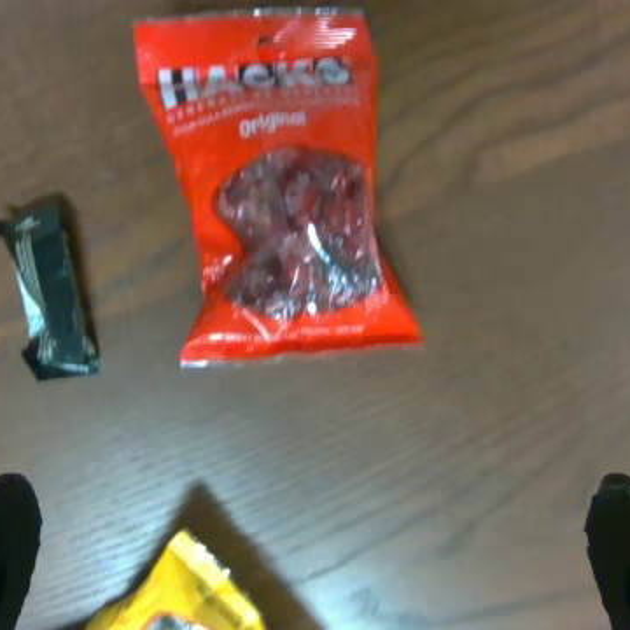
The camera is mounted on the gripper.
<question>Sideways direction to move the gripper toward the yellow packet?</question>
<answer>Left.</answer>
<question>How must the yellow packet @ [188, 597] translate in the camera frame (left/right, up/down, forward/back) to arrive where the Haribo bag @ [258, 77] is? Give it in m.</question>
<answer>0.033m to the right; 0.239m up; 0.007m back.</answer>
